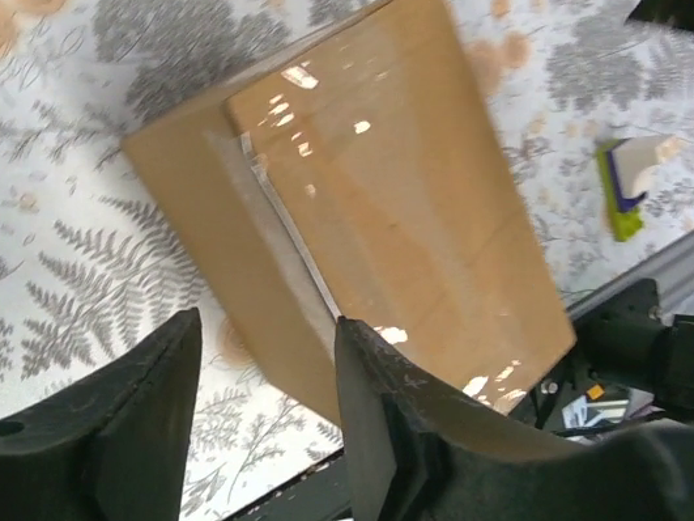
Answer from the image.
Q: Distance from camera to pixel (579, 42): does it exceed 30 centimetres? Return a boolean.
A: true
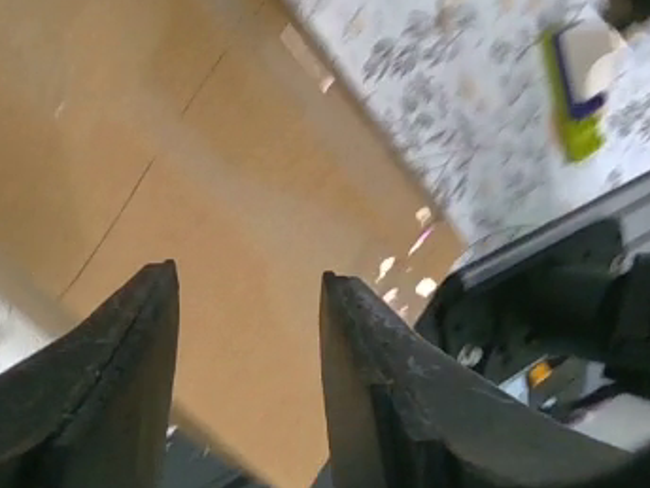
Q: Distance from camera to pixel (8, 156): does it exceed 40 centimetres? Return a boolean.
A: false
